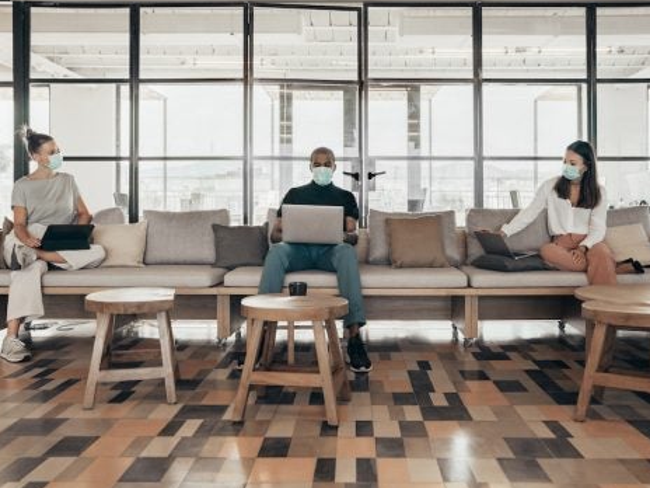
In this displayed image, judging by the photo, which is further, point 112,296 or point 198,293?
point 198,293

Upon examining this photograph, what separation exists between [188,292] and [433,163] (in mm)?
3468

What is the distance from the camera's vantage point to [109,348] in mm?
3169

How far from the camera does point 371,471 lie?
199 cm

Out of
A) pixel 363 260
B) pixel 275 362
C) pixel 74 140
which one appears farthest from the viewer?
pixel 74 140

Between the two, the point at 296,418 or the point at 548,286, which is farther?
the point at 548,286

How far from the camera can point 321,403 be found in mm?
2784

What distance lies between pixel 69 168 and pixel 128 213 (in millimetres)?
849

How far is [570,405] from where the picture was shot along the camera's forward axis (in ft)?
9.01

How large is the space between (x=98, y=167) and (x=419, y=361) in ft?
13.4

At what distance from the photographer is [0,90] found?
1212 centimetres

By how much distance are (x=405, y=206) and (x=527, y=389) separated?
382cm

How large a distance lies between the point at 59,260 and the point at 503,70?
26.5 ft

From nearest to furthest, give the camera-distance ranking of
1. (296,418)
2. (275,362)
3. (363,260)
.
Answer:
1. (296,418)
2. (275,362)
3. (363,260)

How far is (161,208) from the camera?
5.80m

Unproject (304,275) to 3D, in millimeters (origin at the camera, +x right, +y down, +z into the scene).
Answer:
(-130, 203, 3875)

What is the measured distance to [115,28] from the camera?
602cm

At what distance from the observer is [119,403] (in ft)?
9.17

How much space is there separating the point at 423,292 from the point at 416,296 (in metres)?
0.30

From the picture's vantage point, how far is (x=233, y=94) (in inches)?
245

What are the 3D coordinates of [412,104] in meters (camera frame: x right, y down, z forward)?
(0.95, -1.52, 6.62)

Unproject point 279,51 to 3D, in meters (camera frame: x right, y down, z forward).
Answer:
(-0.65, -2.74, 8.65)

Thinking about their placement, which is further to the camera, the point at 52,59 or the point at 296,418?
the point at 52,59
